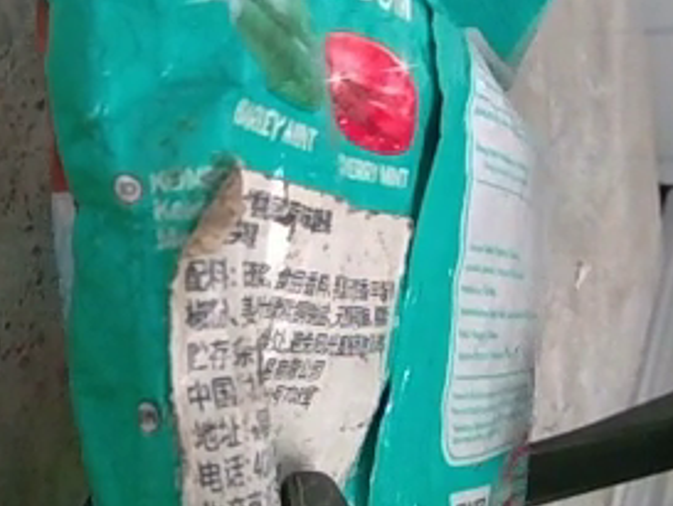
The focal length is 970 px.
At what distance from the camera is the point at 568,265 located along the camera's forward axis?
0.962 feet

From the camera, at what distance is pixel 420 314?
11.1 centimetres

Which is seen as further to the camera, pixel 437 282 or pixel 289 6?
pixel 437 282

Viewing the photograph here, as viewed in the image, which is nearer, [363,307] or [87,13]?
[87,13]

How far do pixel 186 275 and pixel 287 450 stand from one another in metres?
0.026

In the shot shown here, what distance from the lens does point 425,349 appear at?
4.43 inches

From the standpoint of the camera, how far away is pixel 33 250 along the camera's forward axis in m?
0.096

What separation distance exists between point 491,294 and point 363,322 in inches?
1.37

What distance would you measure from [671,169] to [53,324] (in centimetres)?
44.7

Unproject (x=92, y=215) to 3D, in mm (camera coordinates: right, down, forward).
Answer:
(-17, -3, 66)

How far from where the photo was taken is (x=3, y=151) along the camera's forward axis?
9.1cm

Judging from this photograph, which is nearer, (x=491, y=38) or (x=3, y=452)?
(x=3, y=452)

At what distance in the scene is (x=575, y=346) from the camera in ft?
1.008

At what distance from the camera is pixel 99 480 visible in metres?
0.068

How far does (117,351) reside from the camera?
67 mm

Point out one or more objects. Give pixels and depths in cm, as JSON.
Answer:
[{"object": "teal packet", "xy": [252, 92], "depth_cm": 7.4}]

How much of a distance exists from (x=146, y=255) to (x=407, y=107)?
45mm

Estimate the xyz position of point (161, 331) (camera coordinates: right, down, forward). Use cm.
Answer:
(-1.2, 0.5, 6.7)
